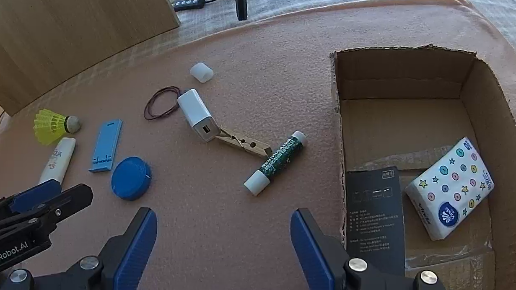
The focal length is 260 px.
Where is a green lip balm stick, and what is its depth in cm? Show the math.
Position in the image: (296, 141)
Edges: (249, 190), (304, 134)
Span in the image = sqrt((304 - 249)^2 + (190 - 134)^2) = 78 px
Physical span ≈ 7.0 cm
Distance from the camera = focal length * physical span / span in the image = 260 * 7.0 / 78 = 23.3 cm
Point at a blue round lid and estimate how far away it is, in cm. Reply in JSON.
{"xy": [131, 177], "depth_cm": 27.1}
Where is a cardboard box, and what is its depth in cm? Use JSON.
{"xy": [406, 105], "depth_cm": 21.0}
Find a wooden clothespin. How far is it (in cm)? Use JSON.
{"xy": [236, 139], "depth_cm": 25.0}
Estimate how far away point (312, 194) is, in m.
0.212
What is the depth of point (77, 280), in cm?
6.4
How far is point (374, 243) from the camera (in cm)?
15.7
